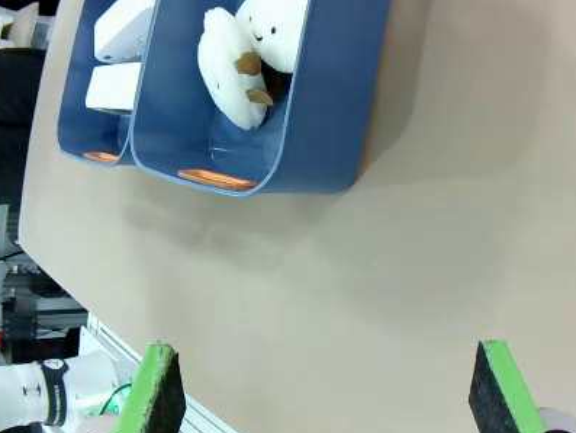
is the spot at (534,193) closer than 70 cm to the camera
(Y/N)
Y
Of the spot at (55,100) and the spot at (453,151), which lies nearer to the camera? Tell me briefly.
The nearer one is the spot at (453,151).
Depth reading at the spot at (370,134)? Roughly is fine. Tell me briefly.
It's 39 cm away.
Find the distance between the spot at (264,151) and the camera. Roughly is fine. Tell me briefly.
The spot at (264,151) sits about 46 cm away.
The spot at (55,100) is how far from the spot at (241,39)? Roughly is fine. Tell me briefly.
It's about 59 cm.
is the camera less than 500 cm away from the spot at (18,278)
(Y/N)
Y
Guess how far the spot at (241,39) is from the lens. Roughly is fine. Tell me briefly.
41 cm.
